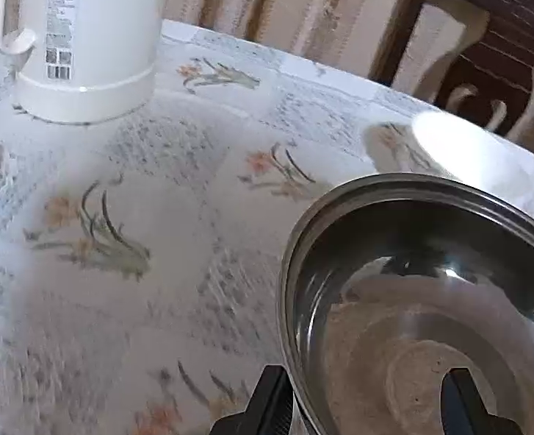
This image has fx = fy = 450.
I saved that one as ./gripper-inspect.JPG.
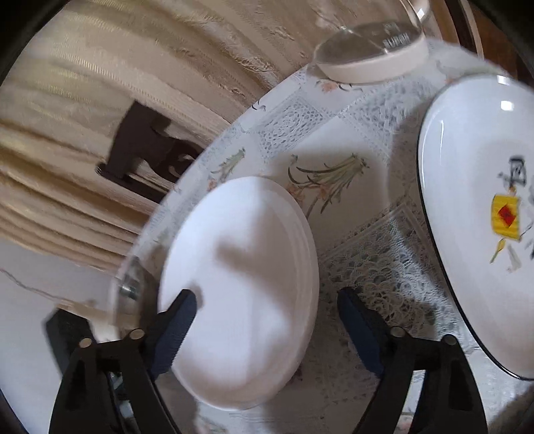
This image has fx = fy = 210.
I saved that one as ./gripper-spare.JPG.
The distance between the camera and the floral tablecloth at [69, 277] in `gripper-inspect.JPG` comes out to 23.0 cm.
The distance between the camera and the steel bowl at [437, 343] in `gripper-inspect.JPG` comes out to 16.8 cm.
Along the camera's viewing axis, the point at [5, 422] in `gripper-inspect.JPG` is 16.4 cm out.
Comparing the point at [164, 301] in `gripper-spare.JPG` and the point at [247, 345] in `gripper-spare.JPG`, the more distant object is the point at [164, 301] in `gripper-spare.JPG`.
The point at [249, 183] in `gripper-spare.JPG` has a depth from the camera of 17.0 cm.
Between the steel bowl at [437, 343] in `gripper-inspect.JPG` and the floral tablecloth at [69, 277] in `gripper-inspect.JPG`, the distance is 18.8 cm.
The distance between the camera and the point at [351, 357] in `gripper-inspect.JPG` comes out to 14.9 cm.
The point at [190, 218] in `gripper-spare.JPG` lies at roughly 22.1 cm from the camera.
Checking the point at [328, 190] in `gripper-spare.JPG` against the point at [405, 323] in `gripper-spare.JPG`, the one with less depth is the point at [405, 323] in `gripper-spare.JPG`.
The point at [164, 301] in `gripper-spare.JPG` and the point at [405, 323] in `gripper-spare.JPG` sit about 24.0 cm from each other.
